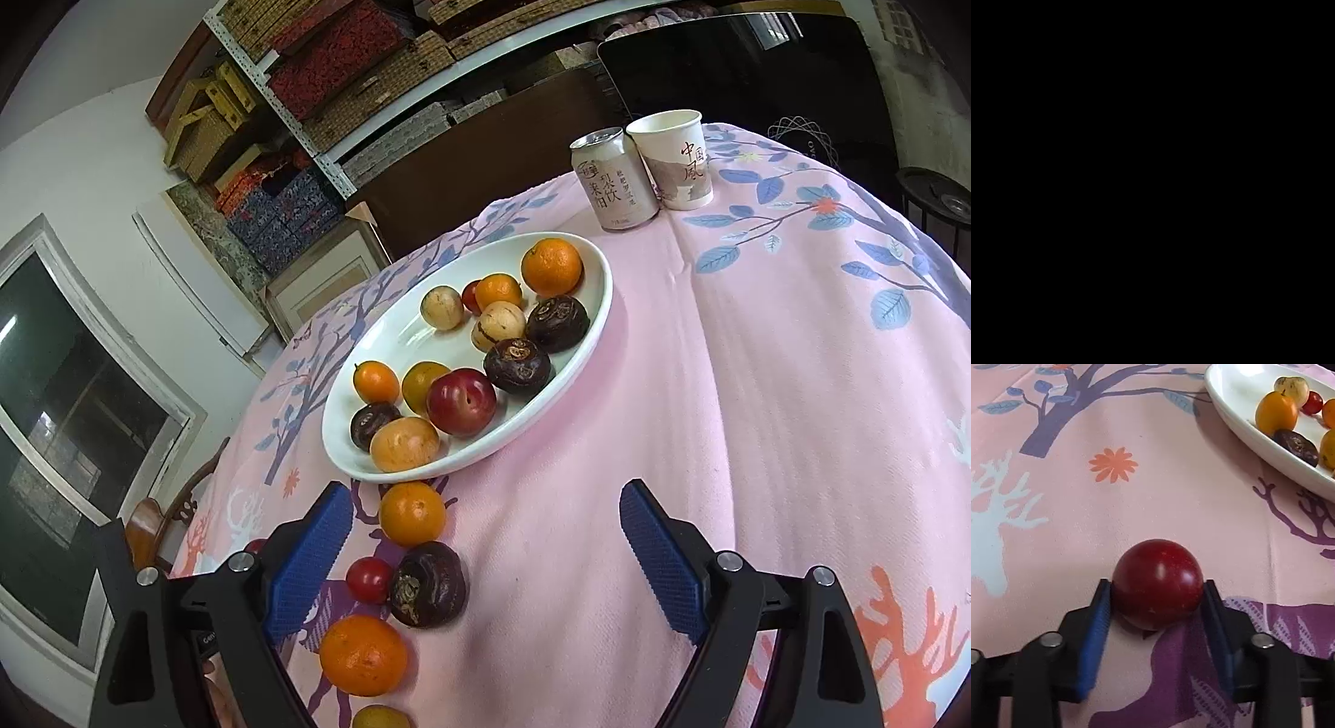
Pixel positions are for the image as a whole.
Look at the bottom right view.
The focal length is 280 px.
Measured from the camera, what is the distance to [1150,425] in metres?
0.208

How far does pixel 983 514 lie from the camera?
144 mm

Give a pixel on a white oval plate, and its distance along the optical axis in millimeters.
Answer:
(1232, 380), 249 millimeters

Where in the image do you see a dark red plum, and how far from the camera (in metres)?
[1157, 584], 0.100 metres

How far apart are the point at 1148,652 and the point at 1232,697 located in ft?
0.177

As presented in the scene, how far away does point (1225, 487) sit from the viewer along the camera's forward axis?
178 mm

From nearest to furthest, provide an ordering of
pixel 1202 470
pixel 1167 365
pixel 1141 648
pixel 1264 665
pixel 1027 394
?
pixel 1264 665 → pixel 1141 648 → pixel 1202 470 → pixel 1027 394 → pixel 1167 365

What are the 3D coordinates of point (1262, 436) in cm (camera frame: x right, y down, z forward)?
(7.1, -7.0, 16.0)

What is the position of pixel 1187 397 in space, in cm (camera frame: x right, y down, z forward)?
(3.4, -14.5, 24.4)

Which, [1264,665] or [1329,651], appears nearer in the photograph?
[1264,665]

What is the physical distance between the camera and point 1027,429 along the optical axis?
0.193m

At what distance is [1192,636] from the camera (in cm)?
12.3

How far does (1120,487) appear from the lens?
0.549 feet

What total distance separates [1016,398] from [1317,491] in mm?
274

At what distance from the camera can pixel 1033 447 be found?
181mm

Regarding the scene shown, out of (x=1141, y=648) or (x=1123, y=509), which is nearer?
(x=1141, y=648)

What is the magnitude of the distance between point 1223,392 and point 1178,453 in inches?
3.82

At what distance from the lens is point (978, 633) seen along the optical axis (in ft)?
0.353

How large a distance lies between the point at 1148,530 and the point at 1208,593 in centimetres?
5.7
